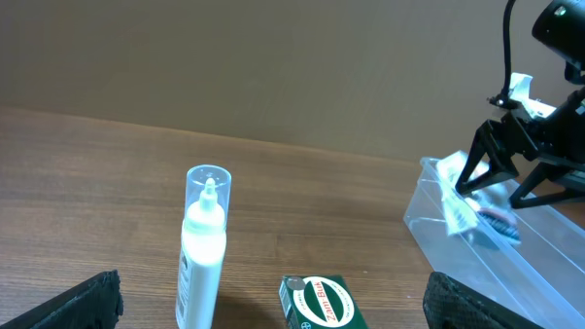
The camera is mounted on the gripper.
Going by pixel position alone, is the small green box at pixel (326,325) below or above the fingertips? Below.
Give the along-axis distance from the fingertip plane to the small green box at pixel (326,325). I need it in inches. 4.3 inches.
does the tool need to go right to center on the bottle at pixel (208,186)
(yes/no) No.
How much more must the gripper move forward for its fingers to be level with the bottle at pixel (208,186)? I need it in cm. 10.1 centimetres.
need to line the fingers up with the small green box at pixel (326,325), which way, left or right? Right.
